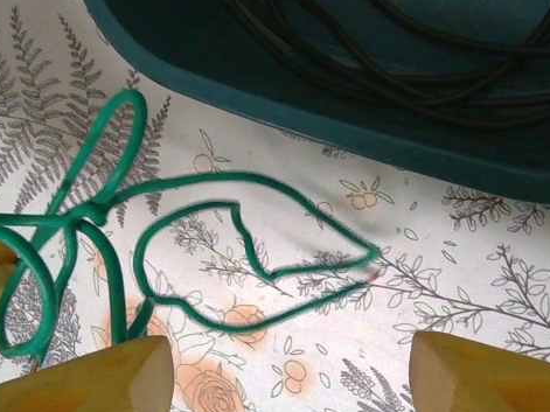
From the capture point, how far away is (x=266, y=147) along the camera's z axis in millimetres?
168

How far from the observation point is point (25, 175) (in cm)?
22.0

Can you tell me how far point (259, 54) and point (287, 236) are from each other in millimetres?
66

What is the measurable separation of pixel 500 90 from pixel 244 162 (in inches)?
3.55

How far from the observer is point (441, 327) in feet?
0.500

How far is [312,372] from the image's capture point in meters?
0.174

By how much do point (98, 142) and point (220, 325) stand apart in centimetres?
9.4

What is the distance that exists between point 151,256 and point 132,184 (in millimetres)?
31

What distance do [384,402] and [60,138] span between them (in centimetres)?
17.6

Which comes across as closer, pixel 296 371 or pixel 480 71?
pixel 480 71

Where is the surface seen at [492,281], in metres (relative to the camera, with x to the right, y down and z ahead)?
(0.069, 0.024, 0.144)

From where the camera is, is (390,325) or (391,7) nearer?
(391,7)

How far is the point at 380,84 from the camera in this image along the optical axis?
13.7 centimetres

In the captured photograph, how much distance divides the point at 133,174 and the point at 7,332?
12.2cm

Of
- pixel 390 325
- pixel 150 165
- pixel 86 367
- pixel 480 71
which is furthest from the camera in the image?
pixel 150 165

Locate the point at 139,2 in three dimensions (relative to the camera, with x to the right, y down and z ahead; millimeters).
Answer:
(-36, -54, 119)

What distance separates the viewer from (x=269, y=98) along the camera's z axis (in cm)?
9.5

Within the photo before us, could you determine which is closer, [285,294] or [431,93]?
[431,93]

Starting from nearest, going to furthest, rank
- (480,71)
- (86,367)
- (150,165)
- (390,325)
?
(86,367) → (480,71) → (390,325) → (150,165)

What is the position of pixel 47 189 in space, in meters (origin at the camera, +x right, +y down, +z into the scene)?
(-0.107, -0.008, 0.216)

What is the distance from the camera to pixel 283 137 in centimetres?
16.5

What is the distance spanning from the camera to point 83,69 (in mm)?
197

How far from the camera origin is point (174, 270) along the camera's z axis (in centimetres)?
19.3
